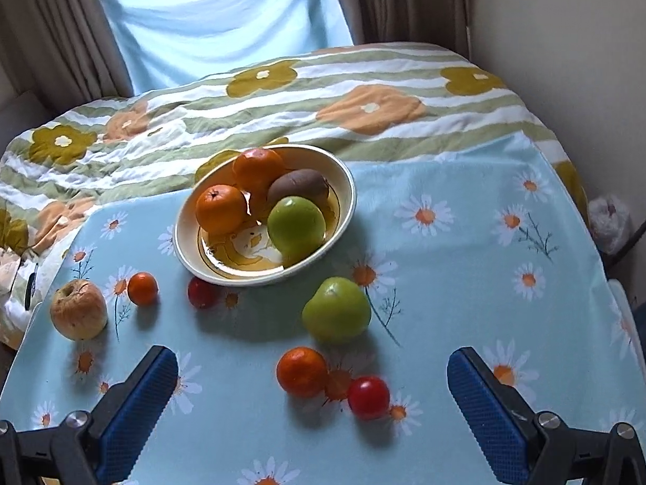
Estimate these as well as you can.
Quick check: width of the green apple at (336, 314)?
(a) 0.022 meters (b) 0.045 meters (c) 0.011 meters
b
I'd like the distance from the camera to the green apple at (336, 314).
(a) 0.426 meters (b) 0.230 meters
b
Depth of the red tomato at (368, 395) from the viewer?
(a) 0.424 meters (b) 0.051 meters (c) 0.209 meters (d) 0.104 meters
c
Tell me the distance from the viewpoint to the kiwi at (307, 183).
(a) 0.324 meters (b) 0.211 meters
a
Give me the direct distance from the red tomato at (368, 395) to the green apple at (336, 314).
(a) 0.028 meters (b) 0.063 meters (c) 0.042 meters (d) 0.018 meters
b
